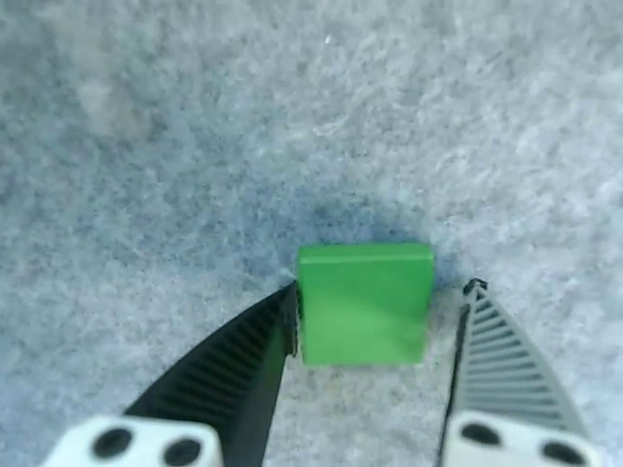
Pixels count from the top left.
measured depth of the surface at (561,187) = 112 mm
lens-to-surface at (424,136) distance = 108 mm
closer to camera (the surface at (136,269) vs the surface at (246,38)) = the surface at (246,38)
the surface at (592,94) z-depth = 102 mm
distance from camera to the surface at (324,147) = 110 mm
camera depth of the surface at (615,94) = 101 mm
